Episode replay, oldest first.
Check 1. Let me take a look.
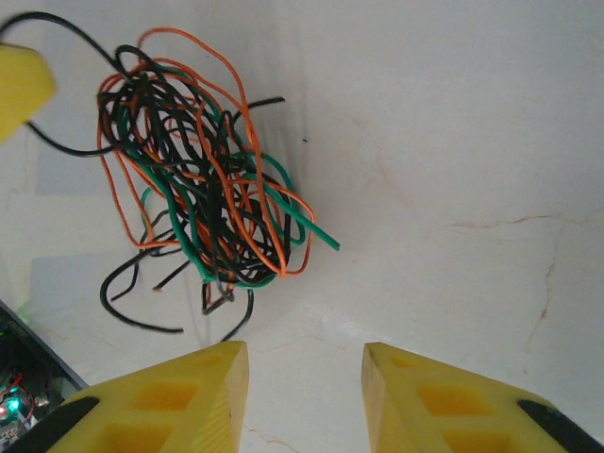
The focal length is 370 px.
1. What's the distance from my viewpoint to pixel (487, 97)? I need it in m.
0.138
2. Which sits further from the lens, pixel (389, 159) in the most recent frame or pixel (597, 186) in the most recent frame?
pixel (389, 159) in the most recent frame
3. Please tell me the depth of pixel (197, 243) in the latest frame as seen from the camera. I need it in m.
0.165
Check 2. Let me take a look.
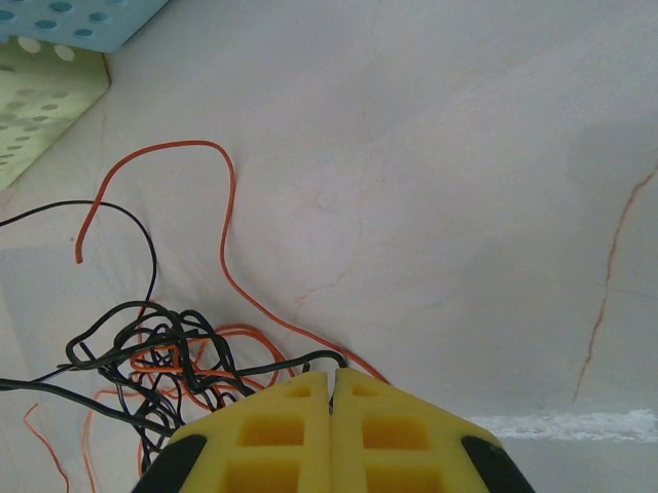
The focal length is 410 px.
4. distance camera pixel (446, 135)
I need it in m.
0.126
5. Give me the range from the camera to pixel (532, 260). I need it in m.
0.118
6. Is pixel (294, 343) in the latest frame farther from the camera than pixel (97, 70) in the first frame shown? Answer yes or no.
no
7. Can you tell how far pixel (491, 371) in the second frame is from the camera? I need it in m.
0.130
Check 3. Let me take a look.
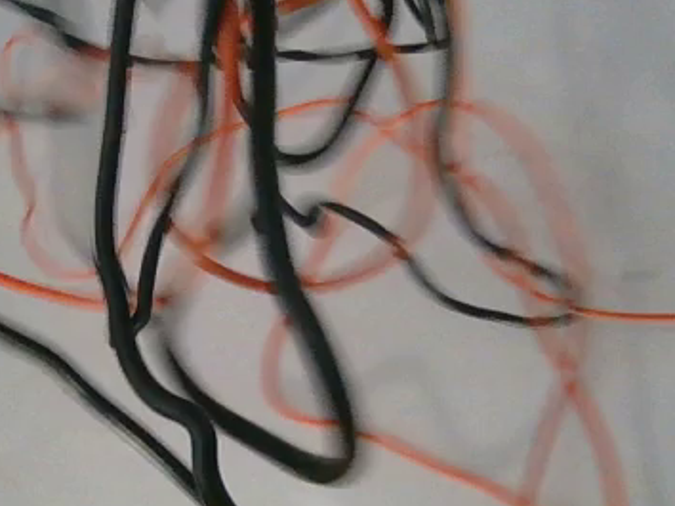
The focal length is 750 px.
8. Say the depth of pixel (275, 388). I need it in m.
0.232
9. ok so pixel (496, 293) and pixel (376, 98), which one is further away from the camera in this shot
pixel (376, 98)
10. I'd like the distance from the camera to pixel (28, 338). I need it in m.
0.297
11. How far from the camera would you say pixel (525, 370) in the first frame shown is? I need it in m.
0.135
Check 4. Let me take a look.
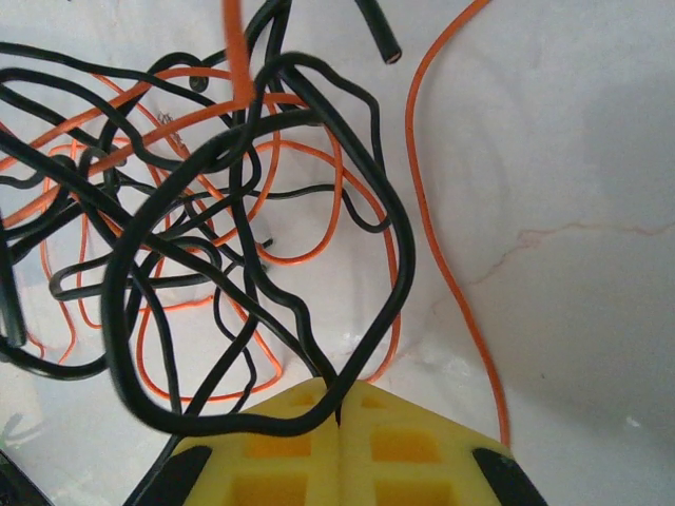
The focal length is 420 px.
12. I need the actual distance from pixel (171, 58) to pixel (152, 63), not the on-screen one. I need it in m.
0.015
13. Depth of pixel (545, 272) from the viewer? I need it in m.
0.088
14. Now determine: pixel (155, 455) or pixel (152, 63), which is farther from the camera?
pixel (155, 455)
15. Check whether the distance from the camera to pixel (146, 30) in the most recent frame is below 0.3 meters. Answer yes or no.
yes
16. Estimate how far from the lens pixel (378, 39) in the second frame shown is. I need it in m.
0.133
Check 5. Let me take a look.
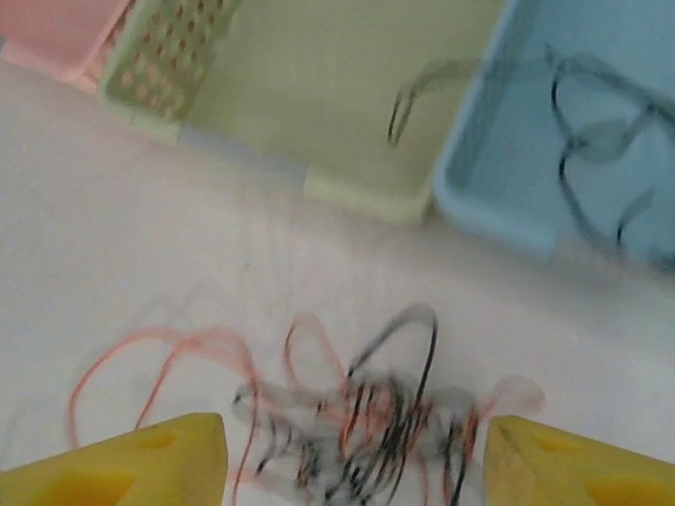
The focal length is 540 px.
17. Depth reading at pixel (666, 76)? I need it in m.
0.329
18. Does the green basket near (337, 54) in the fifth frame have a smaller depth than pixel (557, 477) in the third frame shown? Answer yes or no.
no
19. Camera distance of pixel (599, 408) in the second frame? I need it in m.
0.115
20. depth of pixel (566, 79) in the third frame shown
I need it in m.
0.207
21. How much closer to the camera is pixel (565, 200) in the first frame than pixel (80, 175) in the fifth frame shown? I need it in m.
0.281
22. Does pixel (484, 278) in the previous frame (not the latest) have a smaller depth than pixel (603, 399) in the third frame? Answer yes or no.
yes
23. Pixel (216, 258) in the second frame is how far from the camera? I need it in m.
0.197
